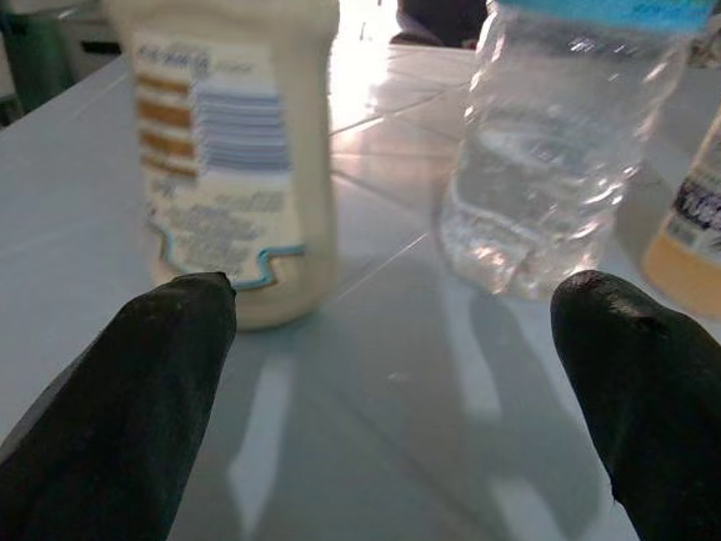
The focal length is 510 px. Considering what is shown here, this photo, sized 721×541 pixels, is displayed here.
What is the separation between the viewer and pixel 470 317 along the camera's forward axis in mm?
172

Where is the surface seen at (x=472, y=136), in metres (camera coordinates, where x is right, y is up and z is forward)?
(0.037, 0.044, 0.165)

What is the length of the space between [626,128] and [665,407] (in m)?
0.099

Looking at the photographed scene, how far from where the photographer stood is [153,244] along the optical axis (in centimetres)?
14.6

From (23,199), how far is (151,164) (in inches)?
4.79

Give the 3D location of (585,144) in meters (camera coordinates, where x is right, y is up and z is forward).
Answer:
(0.064, 0.036, 0.144)

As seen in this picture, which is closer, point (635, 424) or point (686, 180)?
point (635, 424)

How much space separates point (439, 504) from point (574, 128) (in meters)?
0.107

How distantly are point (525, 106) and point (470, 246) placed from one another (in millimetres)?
51

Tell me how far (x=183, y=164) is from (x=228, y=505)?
0.080 m

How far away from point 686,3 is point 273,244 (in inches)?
4.55

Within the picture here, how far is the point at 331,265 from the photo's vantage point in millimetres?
152

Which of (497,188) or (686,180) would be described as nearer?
(497,188)

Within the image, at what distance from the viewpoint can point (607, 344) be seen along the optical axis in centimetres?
8.1

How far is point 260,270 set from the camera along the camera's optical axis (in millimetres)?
138

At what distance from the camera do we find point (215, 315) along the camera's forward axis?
0.093 m

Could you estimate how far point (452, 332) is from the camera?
165 millimetres

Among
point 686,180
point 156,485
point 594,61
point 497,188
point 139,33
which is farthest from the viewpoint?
point 686,180

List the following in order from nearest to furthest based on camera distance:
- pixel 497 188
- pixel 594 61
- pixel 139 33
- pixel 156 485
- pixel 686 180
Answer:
1. pixel 156 485
2. pixel 139 33
3. pixel 594 61
4. pixel 497 188
5. pixel 686 180

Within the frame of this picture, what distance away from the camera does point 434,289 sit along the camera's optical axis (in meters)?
0.184

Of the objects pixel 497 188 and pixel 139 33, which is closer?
pixel 139 33

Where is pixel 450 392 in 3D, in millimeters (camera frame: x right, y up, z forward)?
(25, -35, 143)

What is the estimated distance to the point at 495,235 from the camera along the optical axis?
170 millimetres
